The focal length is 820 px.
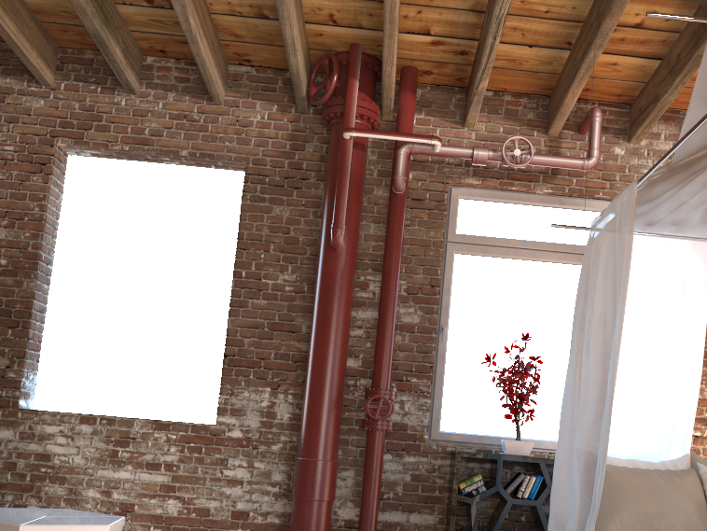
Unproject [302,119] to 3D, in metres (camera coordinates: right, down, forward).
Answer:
(-0.35, -1.00, 5.89)

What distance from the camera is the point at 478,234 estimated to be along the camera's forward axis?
578cm

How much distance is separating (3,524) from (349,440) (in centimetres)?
279

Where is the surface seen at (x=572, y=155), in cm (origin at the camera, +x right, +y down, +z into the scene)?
(154, -77, 578)

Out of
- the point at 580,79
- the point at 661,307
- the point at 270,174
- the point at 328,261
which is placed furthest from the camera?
the point at 270,174

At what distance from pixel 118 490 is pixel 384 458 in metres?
1.75

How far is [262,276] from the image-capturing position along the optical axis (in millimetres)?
5669

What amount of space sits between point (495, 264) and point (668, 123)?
159 cm

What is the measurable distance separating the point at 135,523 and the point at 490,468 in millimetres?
2349

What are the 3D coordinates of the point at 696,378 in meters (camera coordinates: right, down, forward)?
(1.82, 0.59, 4.21)

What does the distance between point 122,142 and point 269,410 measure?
2104mm

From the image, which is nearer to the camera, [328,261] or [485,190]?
[328,261]

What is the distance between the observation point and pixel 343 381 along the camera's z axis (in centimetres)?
528

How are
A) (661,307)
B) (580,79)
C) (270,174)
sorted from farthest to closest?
(270,174) → (580,79) → (661,307)

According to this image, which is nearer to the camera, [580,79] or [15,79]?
[580,79]

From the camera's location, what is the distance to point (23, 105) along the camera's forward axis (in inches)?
235

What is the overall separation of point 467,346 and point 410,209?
1029 millimetres

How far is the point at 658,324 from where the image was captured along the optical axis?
4.25 m

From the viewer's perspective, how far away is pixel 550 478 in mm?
5326

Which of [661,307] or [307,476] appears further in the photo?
[307,476]

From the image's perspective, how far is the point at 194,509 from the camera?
5.36m

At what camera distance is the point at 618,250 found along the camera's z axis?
3.72m

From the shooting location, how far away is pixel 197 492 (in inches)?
212
